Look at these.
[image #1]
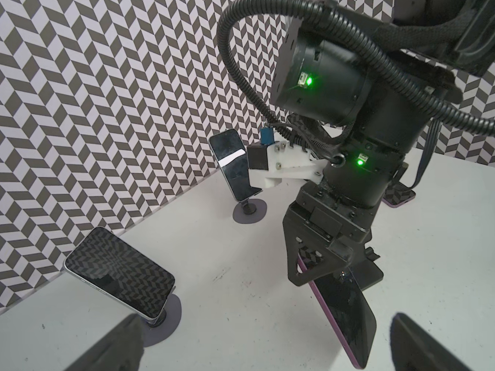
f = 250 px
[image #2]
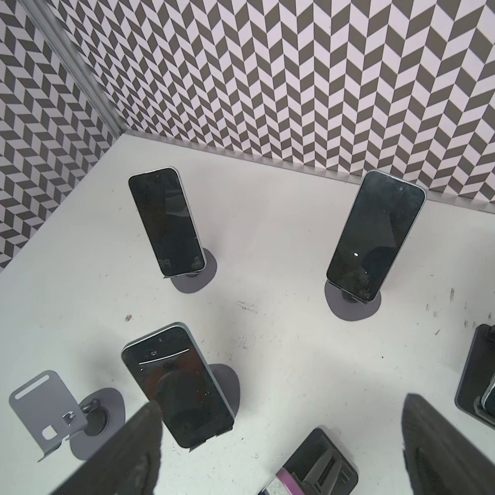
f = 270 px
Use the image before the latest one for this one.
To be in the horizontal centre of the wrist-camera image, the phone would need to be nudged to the right.
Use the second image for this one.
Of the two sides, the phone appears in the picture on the left.
